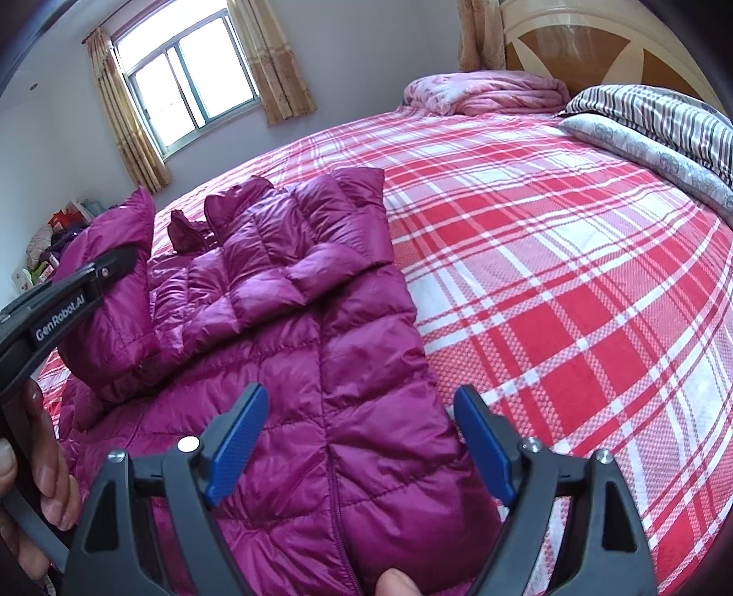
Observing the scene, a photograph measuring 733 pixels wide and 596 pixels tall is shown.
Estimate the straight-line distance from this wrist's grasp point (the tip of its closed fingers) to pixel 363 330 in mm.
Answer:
37

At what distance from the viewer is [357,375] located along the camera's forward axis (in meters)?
0.136

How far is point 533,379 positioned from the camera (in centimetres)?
11.9

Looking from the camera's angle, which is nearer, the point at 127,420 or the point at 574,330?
the point at 574,330

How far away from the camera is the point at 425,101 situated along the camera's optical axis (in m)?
0.746

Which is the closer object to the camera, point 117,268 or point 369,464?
point 369,464

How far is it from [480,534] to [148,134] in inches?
106.57

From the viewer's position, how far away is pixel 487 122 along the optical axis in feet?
1.739

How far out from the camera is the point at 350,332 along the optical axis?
160 mm

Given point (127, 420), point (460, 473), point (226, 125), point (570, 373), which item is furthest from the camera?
point (226, 125)

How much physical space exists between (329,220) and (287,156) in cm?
77.1

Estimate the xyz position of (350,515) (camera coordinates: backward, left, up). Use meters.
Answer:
(-0.089, 0.003, -0.079)

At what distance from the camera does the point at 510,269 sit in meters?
0.178

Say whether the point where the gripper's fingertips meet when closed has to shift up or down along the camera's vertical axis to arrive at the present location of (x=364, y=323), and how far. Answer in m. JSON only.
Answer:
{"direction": "up", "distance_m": 0.031}

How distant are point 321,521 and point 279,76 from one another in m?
2.171

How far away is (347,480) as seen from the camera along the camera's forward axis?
104 mm

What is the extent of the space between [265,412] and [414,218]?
0.757 feet

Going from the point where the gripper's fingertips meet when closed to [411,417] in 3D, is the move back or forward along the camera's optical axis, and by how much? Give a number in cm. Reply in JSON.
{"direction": "back", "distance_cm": 2.1}

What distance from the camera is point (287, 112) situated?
5.053 ft

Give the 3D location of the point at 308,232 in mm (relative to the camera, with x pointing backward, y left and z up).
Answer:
(-239, 44, 71)

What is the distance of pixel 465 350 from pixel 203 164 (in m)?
2.417

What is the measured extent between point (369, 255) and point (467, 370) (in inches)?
3.88

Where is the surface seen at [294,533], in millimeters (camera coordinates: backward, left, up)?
(-91, 27, -94)

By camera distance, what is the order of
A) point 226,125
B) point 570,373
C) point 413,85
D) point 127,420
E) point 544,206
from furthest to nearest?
1. point 226,125
2. point 413,85
3. point 544,206
4. point 127,420
5. point 570,373

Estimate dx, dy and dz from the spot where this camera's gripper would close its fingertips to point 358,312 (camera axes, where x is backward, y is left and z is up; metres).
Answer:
(-0.036, 0.001, 0.037)

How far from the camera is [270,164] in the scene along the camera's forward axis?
79.6 cm

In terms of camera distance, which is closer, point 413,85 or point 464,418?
point 464,418
